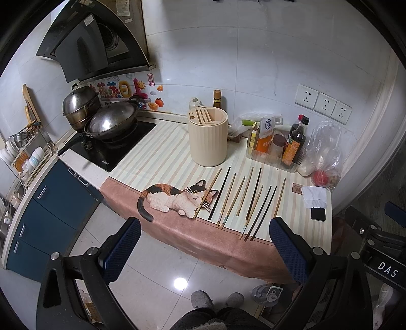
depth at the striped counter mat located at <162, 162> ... 65.4 cm
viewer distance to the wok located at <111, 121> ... 65.4 cm
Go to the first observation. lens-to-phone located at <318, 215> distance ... 46.0 cm
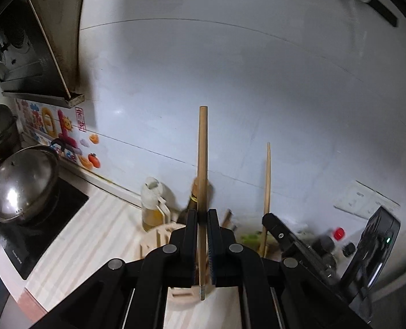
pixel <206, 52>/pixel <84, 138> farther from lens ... Pixel <84, 138>
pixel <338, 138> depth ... 25.2 cm
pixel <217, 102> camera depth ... 29.2 cm
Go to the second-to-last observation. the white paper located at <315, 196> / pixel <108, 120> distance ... 100.2 cm
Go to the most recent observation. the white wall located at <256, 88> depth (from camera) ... 25.7 cm
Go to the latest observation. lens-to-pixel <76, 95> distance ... 30.9 cm
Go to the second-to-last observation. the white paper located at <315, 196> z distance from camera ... 50.0 cm
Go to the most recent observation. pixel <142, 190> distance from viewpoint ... 39.1 cm
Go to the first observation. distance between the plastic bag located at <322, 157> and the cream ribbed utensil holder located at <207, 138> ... 47.2 cm
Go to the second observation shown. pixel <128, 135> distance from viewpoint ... 39.4 cm
